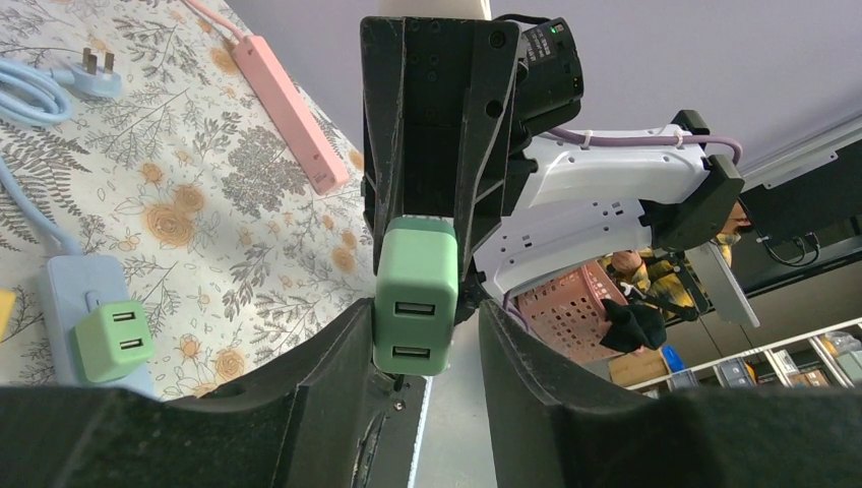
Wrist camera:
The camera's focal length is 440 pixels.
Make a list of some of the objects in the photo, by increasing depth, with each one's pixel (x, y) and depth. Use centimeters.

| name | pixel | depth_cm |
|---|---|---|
| yellow object | [7, 298] | 26.6 |
| blue power strip | [71, 288] | 29.3 |
| pink power strip | [325, 171] | 59.1 |
| black cloth | [633, 326] | 89.2 |

